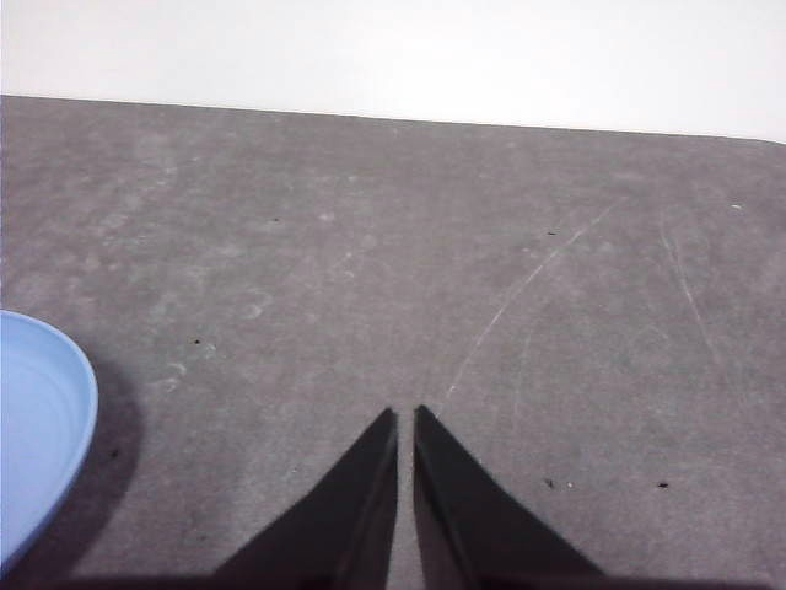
To point right at the blue plate at pixel (38, 430), I need to shift 16.6 centimetres left and 7.7 centimetres down.
Ignoring sideways offset, the blue plate at pixel (38, 430) is ahead of the fingertips along the tool axis by 10.9 centimetres.
